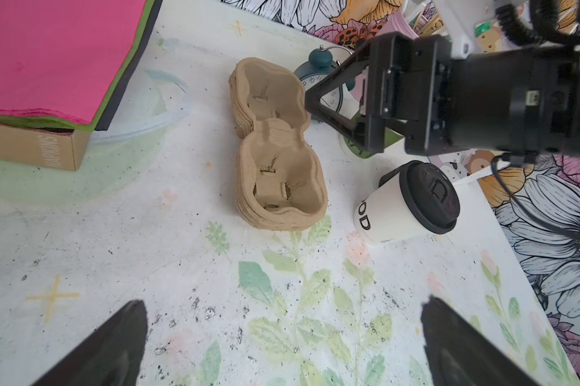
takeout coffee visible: yes
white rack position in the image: no white rack in view
